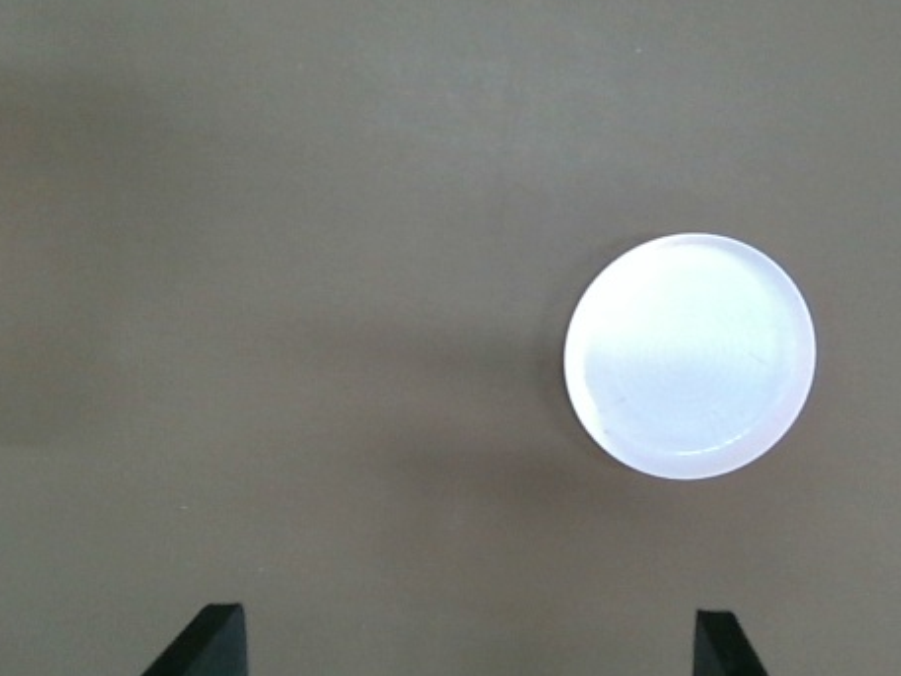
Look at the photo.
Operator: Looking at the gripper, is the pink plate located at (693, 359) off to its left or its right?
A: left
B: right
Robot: B
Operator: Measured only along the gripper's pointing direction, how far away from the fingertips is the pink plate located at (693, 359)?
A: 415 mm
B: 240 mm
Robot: A
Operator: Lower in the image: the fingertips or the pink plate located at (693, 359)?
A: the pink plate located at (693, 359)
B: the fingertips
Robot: B
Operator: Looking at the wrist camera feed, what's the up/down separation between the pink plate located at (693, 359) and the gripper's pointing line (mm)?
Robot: 4 mm up
